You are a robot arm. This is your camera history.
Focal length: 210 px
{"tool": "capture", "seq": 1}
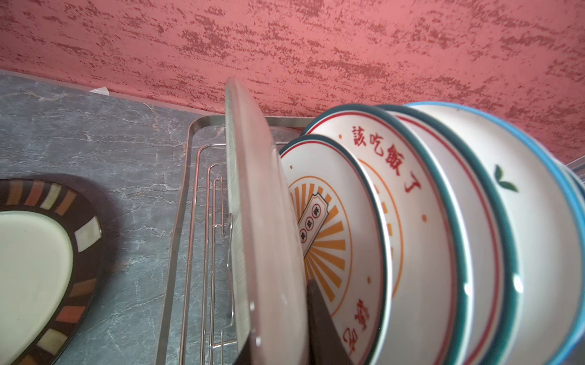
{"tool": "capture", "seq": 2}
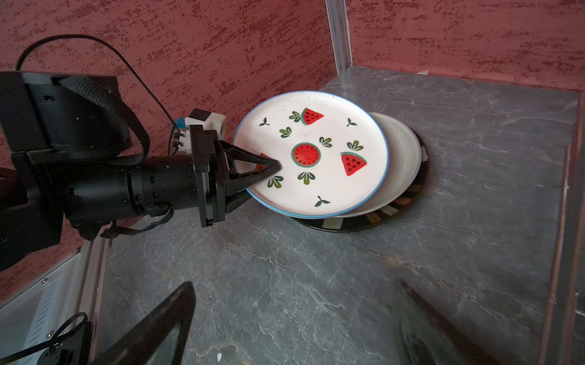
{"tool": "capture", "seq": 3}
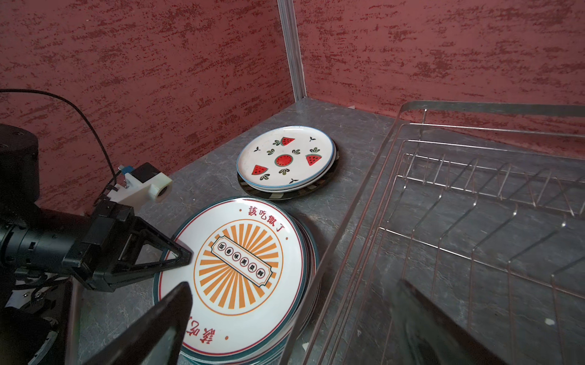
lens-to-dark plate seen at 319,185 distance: 37 cm.
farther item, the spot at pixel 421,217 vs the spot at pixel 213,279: The spot at pixel 421,217.
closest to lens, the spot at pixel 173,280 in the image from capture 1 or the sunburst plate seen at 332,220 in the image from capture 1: The sunburst plate seen at 332,220 in the image from capture 1.
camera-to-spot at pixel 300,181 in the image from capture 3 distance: 37 cm.
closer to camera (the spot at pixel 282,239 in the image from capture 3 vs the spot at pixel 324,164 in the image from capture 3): The spot at pixel 282,239 in the image from capture 3.
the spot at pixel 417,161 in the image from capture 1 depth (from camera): 10 cm.
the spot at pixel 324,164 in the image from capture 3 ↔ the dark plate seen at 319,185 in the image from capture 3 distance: 4 cm.
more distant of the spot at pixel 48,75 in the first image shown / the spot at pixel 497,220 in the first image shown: The spot at pixel 48,75 in the first image shown.
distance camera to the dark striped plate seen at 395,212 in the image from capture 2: 23 cm.
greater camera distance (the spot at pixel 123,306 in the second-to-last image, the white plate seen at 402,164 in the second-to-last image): The spot at pixel 123,306 in the second-to-last image.
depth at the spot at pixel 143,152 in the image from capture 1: 31 cm.
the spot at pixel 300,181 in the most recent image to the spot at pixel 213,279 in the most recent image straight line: 20 cm.
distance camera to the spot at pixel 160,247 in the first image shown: 24 cm.
